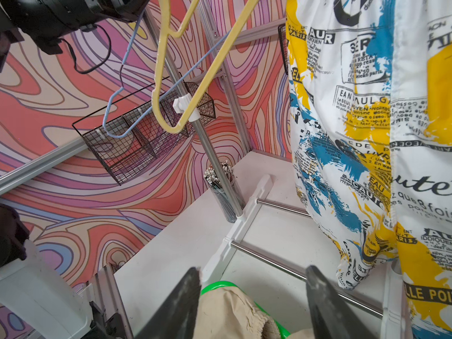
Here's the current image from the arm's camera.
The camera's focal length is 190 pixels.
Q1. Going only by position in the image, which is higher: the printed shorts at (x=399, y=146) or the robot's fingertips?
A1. the printed shorts at (x=399, y=146)

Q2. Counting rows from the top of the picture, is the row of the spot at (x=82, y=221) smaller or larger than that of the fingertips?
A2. smaller

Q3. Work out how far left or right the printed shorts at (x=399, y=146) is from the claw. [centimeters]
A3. right 15.0

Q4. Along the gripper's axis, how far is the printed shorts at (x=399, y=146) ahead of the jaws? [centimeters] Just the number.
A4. 12.1

